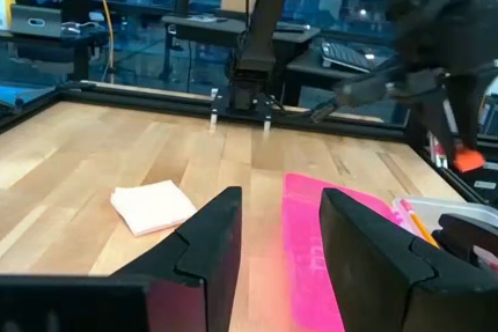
Which direction, left or right, aligns the end effector with the orange pencil? Answer in JSON.
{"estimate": "right"}
The pink notepad at x=316, y=315: still ahead of the fingertips after they advance 3.2 inches in the direction they face? Answer in JSON.
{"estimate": true}
how far to strafe and how far to raise or lower to aim at the pink notepad at x=316, y=315
[inches] Answer in JSON. Use signs: + is right and up.
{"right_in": 1.8, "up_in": -7.2}
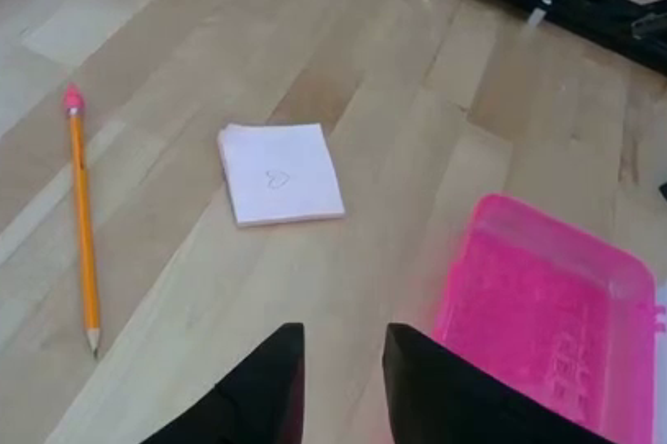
Which direction, left or right, aligns the end effector with the pink notepad? Answer in JSON.
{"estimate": "left"}
The pink notepad: still ahead of the fingertips after they advance 8 inches in the direction they face? Answer in JSON.
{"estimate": true}
how far to strafe and how far to raise or lower to aim at the orange pencil at x=72, y=99
[inches] Answer in JSON. Use signs: + is right and up.
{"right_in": -6.6, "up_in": 1.4}
